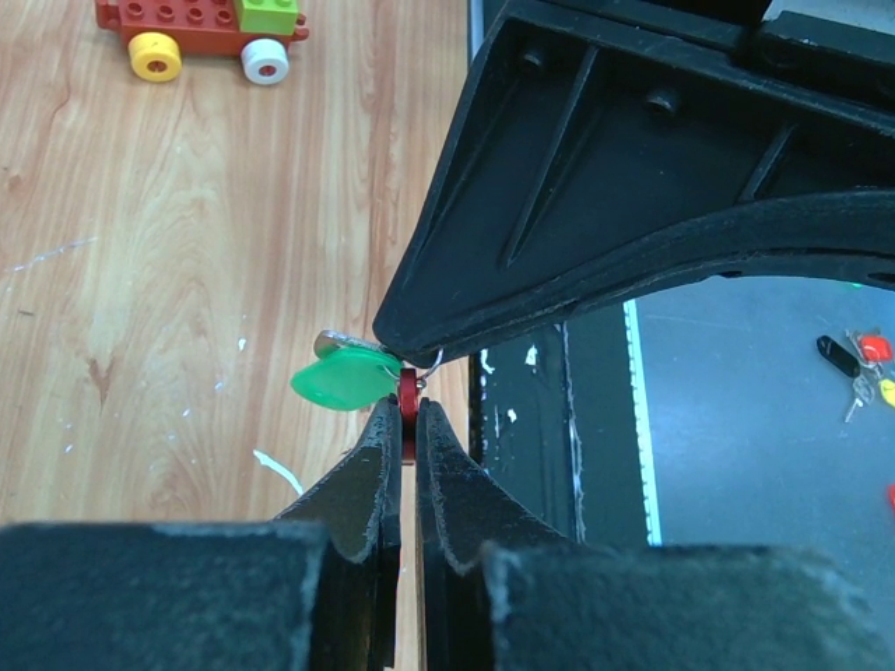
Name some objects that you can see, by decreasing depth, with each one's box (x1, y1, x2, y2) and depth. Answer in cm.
red key: [859, 334, 894, 362]; 53.8 cm
black key: [817, 336, 861, 379]; 51.3 cm

